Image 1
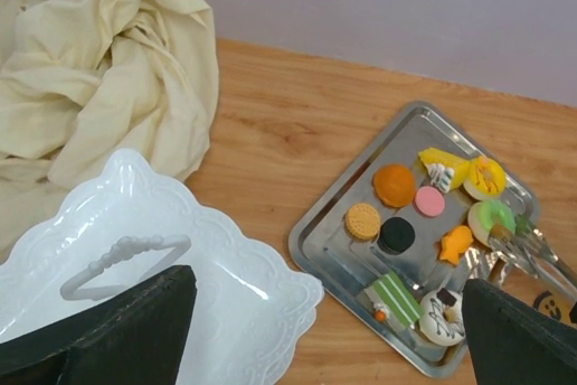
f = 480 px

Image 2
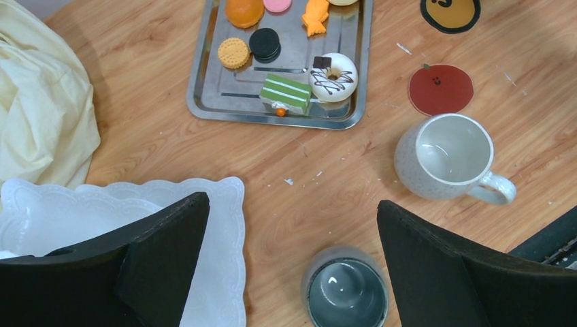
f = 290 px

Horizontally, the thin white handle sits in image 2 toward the right.
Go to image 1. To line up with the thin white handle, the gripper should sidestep left.
